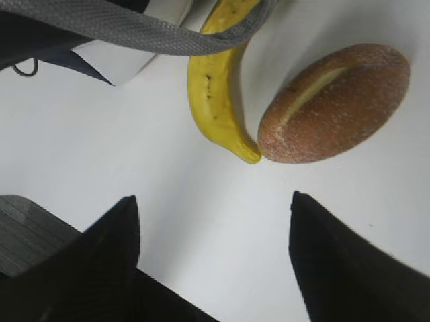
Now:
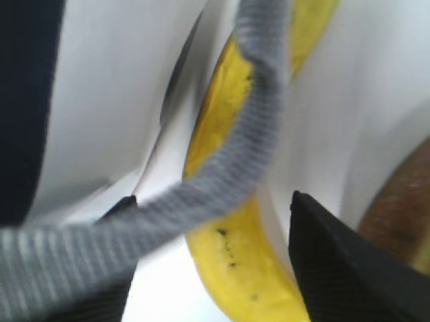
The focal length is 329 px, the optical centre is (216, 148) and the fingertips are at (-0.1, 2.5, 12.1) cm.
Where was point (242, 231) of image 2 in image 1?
[219, 82]
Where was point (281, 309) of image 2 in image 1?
[227, 129]
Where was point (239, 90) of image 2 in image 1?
out of view
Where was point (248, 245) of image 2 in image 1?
[220, 90]
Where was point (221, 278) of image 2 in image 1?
[200, 102]
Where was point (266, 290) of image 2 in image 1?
[222, 117]
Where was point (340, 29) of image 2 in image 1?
out of view
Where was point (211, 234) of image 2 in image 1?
[202, 76]
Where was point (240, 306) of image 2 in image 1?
[207, 120]
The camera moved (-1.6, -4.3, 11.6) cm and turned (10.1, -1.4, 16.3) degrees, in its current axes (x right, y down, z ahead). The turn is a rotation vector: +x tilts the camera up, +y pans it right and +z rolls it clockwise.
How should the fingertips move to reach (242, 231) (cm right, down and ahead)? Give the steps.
Match in image 1: (219, 82)
Lens distortion: small
Corrected for the turn = (219, 82) rotated by (-10.1, 1.4, -16.3) degrees = (217, 141)
Disparity in y = 141 - 231 = -90 px
Pixels from centre = 141 - 148 = -7 px
Depth = (focal length · move down - pixels from centre · move ahead) / disparity = (329 · (-4.3) - (-7) · 11.6) / (-90) = (-1414.7 - (-81.2)) / (-90) = -1333.5 / (-90) = 14.8 cm
Right of the camera = (x - centre x) · depth / focal length = (242 - 216) · 14.8 / 329 = 1.2 cm
Down from the camera = (y - centre y) · depth / focal length = (231 - 148) · 14.8 / 329 = 3.7 cm
Offset = (right, down, depth) - fingertips = (1.2, 3.7, 14.8) - (-0.1, 2.5, 12.1) = (1.3, 1.2, 2.7) cm
Would the fingertips close on that exact spot? no
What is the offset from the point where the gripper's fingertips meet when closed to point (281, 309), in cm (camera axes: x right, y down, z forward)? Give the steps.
Match in image 1: (227, 129)
Lens distortion: small
Corrected for the turn = (227, 129) rotated by (-10.1, 1.4, -16.3) degrees = (237, 183)
Disparity in y = 183 - 309 = -126 px
Pixels from centre = 183 - 148 = 35 px
Depth = (focal length · move down - pixels from centre · move ahead) / disparity = (329 · (-4.3) - 35 · 11.6) / (-126) = (-1414.7 - 406) / (-126) = -1820.7 / (-126) = 14.5 cm
Right of the camera = (x - centre x) · depth / focal length = (281 - 216) · 14.5 / 329 = 2.9 cm
Down from the camera = (y - centre y) · depth / focal length = (309 - 148) · 14.5 / 329 = 7.1 cm
Offset = (right, down, depth) - fingertips = (2.9, 7.1, 14.5) - (-0.1, 2.5, 12.1) = (3.0, 4.6, 2.4) cm
Would the fingertips close on that exact spot? no
